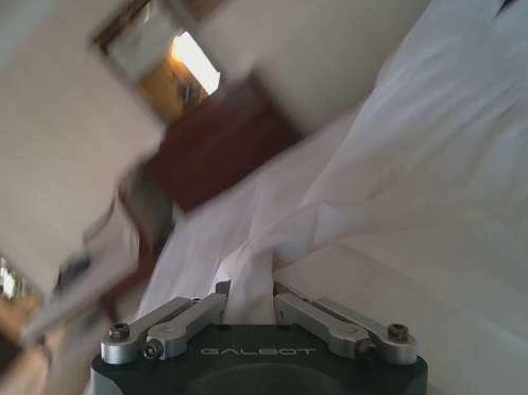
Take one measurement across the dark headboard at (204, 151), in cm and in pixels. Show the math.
True size: about 107.9 cm
Edges: (157, 184), (274, 104)
Size in pixels = sqrt((274 - 157)^2 + (184 - 104)^2) = 142 px
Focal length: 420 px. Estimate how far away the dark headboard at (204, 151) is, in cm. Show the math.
Depth = focal length * true size / size in pixels = 420 * 107.9 / 142 = 319.1 cm
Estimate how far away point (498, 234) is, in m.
0.418
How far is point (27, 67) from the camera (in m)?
3.457
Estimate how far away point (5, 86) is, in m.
3.532
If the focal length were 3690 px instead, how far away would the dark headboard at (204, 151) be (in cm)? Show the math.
Depth = focal length * true size / size in pixels = 3690 * 107.9 / 142 = 2803.9 cm
